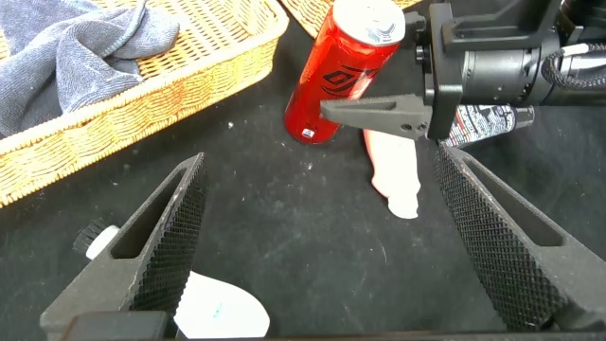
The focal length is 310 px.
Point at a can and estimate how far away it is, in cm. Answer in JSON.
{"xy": [363, 29], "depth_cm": 20.3}
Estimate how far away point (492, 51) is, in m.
0.204
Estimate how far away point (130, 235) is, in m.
0.079
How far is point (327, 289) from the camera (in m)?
0.268
